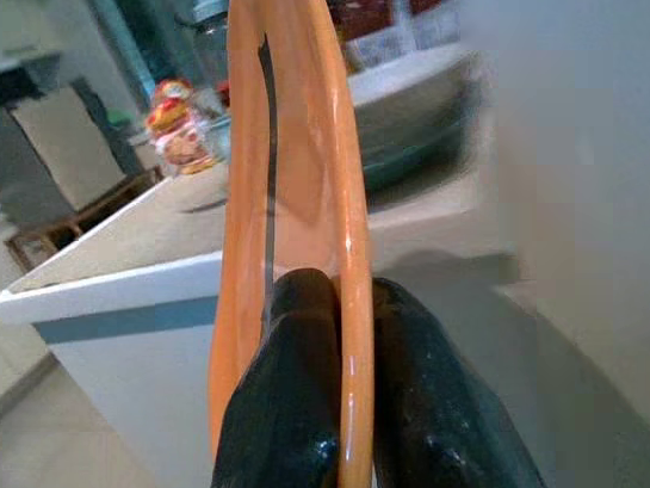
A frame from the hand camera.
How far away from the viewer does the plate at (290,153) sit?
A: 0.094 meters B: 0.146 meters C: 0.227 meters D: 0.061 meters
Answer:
B: 0.146 meters
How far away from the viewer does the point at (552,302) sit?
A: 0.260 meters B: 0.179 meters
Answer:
A: 0.260 meters
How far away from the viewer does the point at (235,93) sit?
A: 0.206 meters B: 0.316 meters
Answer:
A: 0.206 meters
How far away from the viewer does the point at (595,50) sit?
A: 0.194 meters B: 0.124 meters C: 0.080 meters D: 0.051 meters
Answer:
A: 0.194 meters
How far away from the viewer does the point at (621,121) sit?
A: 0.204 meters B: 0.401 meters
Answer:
A: 0.204 meters
